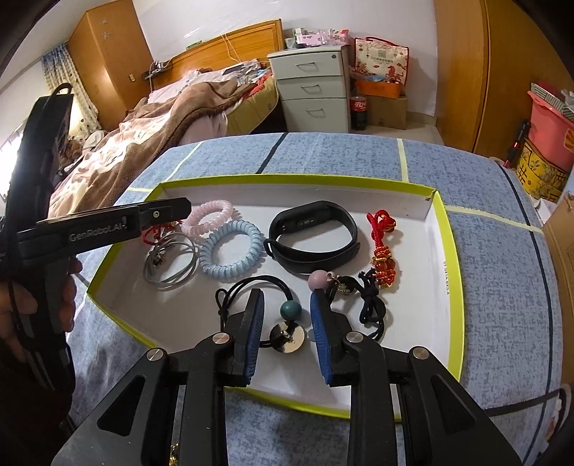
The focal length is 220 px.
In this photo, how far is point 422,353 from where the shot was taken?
62 millimetres

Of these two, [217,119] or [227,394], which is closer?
[227,394]

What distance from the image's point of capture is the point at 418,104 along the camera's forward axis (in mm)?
1148

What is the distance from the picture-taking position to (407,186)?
14.4cm

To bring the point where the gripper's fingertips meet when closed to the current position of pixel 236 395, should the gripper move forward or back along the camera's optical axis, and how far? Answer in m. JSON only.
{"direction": "back", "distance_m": 0.022}

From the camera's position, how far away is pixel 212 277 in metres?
0.163

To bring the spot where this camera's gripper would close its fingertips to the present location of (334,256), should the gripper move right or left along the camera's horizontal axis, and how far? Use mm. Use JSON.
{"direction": "right", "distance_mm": 30}

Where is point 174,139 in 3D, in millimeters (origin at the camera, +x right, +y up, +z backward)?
(-353, 323, -586)

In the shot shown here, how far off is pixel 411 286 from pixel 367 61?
1.459 meters

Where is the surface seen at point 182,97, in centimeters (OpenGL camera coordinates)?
(-43.6, 60.6, -71.1)

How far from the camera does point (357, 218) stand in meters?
0.170

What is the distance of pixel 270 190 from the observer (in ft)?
0.615

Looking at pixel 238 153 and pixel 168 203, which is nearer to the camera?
pixel 168 203

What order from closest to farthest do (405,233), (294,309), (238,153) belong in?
(294,309) → (405,233) → (238,153)

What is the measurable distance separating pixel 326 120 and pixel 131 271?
4.151ft

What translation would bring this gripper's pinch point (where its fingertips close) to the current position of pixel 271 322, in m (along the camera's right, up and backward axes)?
(-0.010, -0.015, -0.005)

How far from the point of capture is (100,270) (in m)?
0.156

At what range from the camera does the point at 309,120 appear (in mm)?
1169

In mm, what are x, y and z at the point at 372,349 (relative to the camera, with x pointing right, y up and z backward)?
(32, -39, -69)

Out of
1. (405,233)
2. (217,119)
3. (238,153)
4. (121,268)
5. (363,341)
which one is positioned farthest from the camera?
(217,119)

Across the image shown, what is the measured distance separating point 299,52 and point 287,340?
1240 mm

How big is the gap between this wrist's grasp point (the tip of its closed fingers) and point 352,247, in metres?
0.054

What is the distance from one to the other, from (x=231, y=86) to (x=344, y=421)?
1.374m

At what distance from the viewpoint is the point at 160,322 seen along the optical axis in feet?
0.479

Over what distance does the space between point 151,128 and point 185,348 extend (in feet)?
3.602

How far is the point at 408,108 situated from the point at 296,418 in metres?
1.773

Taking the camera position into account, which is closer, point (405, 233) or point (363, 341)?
point (363, 341)
